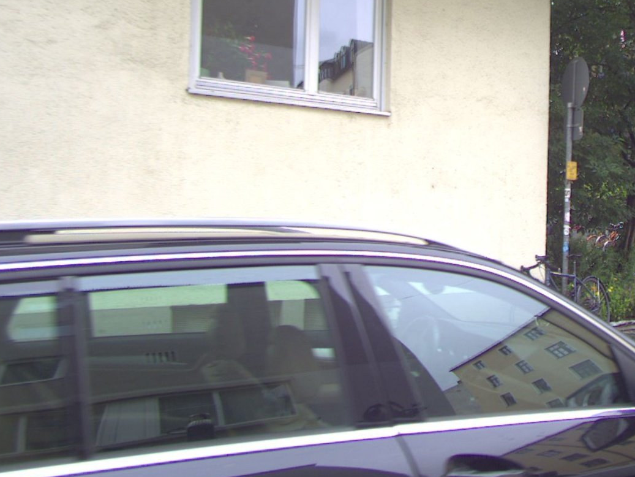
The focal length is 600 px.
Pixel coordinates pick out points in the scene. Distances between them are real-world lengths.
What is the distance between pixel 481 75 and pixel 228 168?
2.83 metres

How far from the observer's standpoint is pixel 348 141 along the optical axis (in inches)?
226

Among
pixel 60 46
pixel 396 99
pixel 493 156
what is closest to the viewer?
pixel 60 46

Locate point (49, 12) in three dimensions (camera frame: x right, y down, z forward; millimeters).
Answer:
(-1964, -1631, 4874)

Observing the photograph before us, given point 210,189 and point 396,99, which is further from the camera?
point 396,99

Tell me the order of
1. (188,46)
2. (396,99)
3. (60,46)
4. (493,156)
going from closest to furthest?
(60,46) → (188,46) → (396,99) → (493,156)

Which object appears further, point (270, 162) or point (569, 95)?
point (569, 95)

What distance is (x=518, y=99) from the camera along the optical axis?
252 inches

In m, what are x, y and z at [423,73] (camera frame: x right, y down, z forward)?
(1.06, -1.59, 5.94)

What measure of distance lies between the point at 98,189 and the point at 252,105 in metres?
1.39

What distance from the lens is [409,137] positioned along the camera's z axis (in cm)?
596

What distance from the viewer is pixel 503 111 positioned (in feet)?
20.8

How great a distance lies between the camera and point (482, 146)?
6.26 m

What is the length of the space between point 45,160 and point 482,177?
3984mm

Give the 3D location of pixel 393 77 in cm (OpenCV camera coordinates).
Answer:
(74, -152, 583)

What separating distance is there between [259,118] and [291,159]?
1.44ft

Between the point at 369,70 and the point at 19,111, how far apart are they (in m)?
2.92

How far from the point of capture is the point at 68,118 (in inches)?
194

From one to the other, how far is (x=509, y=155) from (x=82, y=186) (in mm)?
4141

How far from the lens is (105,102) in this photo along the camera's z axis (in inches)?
198

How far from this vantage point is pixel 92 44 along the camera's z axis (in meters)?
4.96

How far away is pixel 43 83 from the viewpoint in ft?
16.0

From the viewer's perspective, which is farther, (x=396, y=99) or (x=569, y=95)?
(x=569, y=95)
